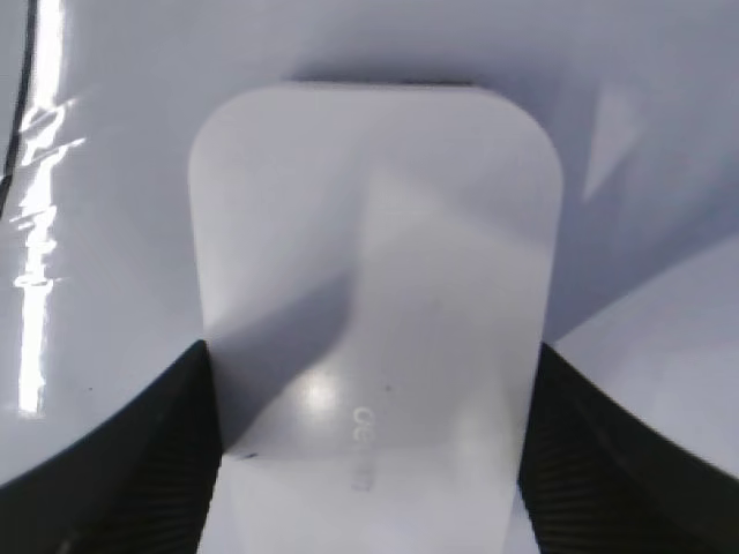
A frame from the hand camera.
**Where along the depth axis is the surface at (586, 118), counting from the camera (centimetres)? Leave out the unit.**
11.8

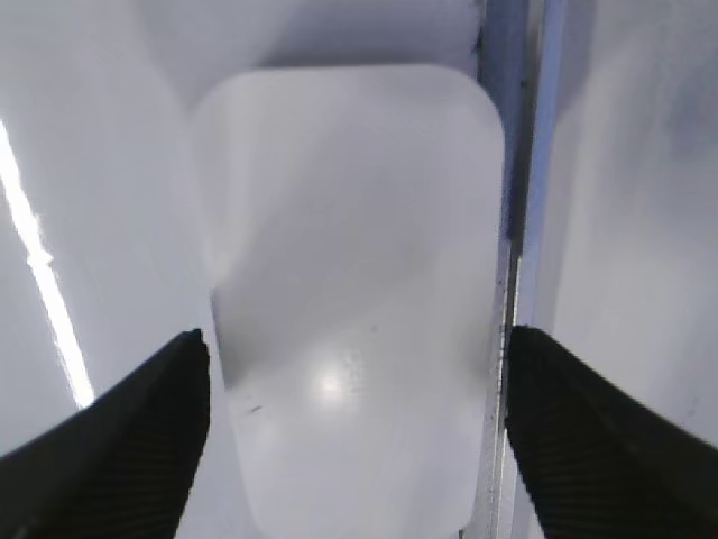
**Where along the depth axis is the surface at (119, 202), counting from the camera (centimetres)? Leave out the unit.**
14.9

